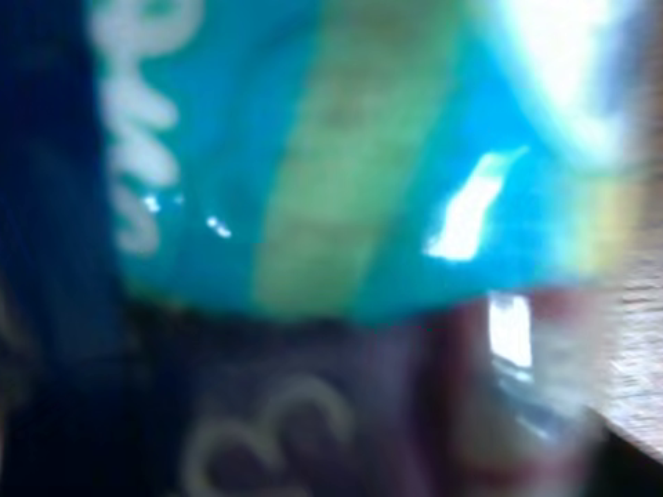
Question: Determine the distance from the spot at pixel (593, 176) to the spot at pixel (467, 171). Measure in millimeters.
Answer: Around 26 millimeters.

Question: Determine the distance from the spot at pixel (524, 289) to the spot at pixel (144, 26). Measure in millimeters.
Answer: Around 91 millimeters.

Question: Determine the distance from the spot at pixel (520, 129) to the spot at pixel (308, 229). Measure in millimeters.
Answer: Around 47 millimeters.

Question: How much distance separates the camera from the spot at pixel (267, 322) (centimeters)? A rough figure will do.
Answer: The depth is 10 centimeters.

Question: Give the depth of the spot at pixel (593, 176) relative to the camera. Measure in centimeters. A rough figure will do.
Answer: Maybe 9 centimeters.

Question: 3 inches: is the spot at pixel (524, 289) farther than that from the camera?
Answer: Yes.

